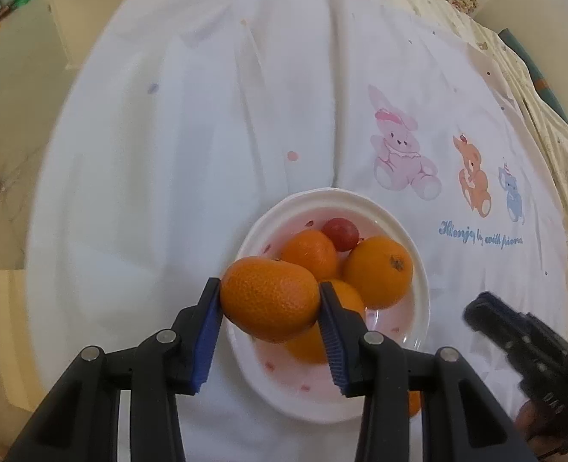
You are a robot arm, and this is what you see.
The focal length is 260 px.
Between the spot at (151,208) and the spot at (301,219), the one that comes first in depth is the spot at (151,208).
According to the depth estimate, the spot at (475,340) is 11 in from the camera.
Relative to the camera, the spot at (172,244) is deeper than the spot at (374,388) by 4 in.
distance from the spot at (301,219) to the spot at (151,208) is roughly 5 in
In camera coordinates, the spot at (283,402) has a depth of 6 in.
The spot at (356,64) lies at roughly 12 in from the camera.
